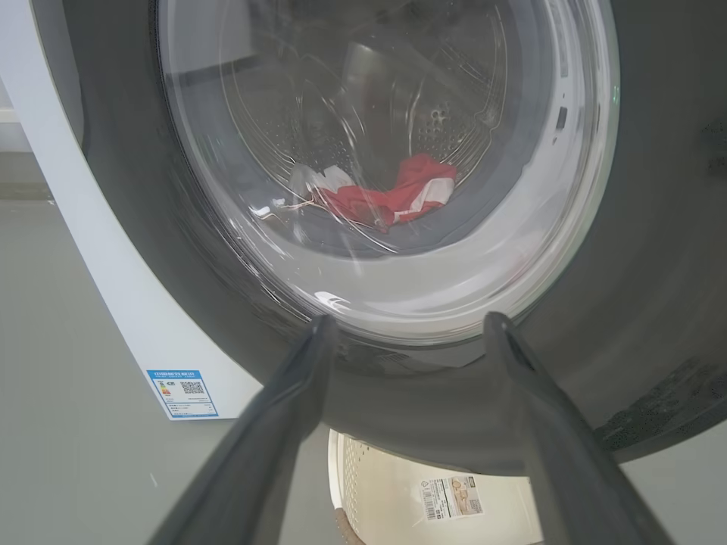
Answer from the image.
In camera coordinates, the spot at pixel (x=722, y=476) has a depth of 0.48 m.
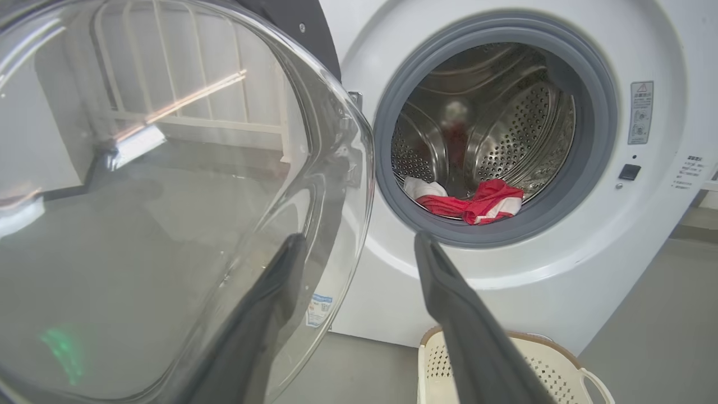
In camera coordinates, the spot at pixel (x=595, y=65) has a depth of 0.30 m.
